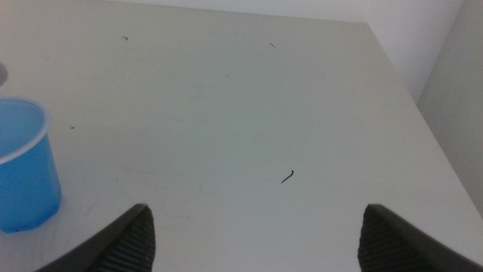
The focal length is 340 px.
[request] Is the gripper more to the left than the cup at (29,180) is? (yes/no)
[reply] no
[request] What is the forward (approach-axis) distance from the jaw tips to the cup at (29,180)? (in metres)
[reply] 0.099 metres
